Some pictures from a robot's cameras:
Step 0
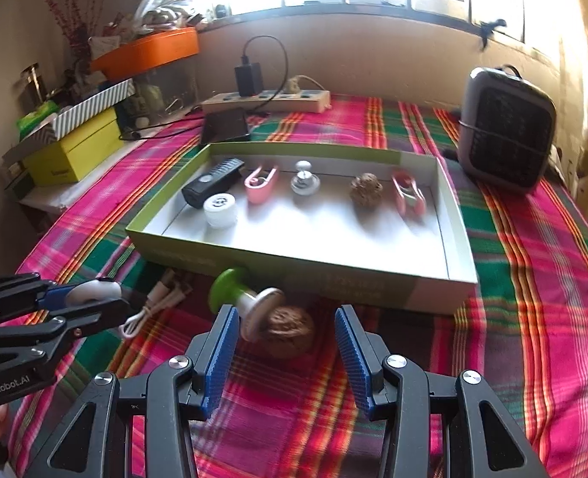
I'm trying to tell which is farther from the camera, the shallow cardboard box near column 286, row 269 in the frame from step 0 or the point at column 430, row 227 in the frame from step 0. The point at column 430, row 227 in the frame from step 0
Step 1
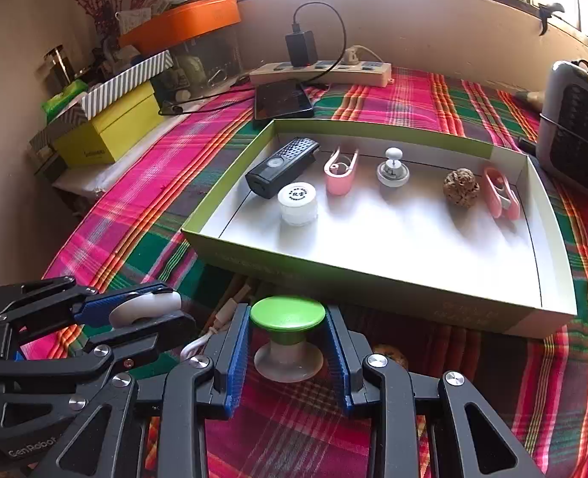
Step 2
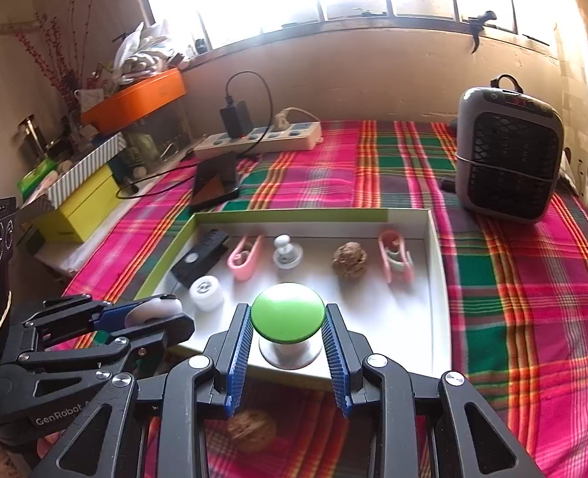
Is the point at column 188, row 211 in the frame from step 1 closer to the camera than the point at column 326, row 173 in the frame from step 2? Yes
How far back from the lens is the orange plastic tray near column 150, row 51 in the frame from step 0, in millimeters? About 381 millimeters
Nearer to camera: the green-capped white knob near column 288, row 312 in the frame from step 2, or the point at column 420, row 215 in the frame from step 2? The green-capped white knob near column 288, row 312 in the frame from step 2
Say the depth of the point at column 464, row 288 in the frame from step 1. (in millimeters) About 133 millimeters
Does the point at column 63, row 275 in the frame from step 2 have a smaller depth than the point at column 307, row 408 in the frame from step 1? No
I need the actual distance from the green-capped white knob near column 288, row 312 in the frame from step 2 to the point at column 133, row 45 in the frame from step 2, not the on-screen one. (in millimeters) About 639 millimeters
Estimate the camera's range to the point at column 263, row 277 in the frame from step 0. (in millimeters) About 161 millimeters
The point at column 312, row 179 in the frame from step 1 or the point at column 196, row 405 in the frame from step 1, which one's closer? The point at column 196, row 405 in the frame from step 1
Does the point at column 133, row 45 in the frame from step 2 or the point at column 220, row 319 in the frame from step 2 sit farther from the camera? The point at column 133, row 45 in the frame from step 2
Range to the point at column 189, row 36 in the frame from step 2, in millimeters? About 483 millimeters
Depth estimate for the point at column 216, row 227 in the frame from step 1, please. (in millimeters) About 187 millimeters
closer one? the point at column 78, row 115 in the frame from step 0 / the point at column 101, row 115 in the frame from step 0 The point at column 78, row 115 in the frame from step 0
